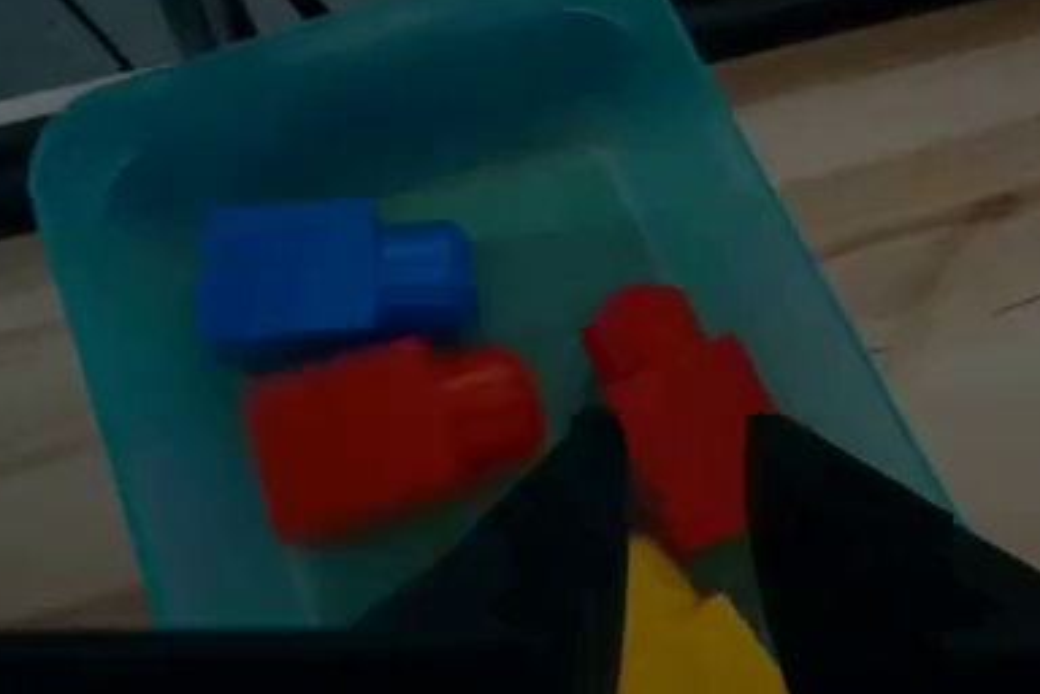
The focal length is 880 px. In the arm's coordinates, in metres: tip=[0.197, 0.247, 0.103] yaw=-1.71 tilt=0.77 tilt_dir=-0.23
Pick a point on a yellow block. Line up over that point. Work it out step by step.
Yellow block: pixel (689, 673)
Where the gripper would land: (619, 564)
Offset right in the image ≈ 0.010 m
Offset up in the image ≈ -0.025 m
Image right, in the arm's axes = (cos(yaw), sin(yaw)) = (cos(-1.71), sin(-1.71)) = (-0.139, -0.990)
Image up, in the arm's axes = (-sin(yaw), cos(yaw)) = (0.990, -0.139)
Move = offset right × image right + offset up × image up = 0.010 × (-0.139, -0.990) + (-0.025) × (0.990, -0.139) = (-0.026, -0.006) m
Goal = tip + move = (0.197, 0.247) + (-0.026, -0.006) = (0.171, 0.241) m
Length of the move = √((-0.026)² + (-0.006)²) = 0.027 m
Lined up to begin with (within 0.02 m)? 0.027 ≥ 0.02, so no
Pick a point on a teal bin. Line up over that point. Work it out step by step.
Teal bin: pixel (106, 174)
Where the gripper would land: (619, 564)
Offset right in the image ≈ -0.107 m
Offset up in the image ≈ 0.067 m
Image right, in the arm's axes = (cos(yaw), sin(yaw)) = (cos(-1.71), sin(-1.71)) = (-0.139, -0.990)
Image up, in the arm's axes = (-sin(yaw), cos(yaw)) = (0.990, -0.139)
Move = offset right × image right + offset up × image up = -0.107 × (-0.139, -0.990) + 0.067 × (0.990, -0.139) = (0.081, 0.097) m
Goal = tip + move = (0.197, 0.247) + (0.081, 0.097) = (0.278, 0.344) m
Length of the move = √(0.081² + 0.097²) = 0.126 m
Lined up to begin with (within 0.02 m)? 0.126 ≥ 0.02, so no
